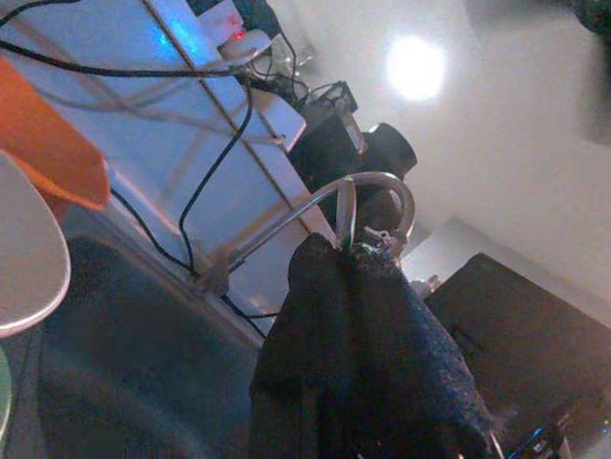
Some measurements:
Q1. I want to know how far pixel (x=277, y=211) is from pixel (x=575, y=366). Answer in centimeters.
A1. 52.3

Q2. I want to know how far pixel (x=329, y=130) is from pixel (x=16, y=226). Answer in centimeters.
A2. 62.1

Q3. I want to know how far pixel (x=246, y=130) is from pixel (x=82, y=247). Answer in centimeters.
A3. 24.6

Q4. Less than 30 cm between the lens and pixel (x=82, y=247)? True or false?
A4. False.

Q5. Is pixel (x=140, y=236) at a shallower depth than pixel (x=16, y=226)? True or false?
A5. False.

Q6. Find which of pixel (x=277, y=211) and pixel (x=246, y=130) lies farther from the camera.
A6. pixel (x=277, y=211)

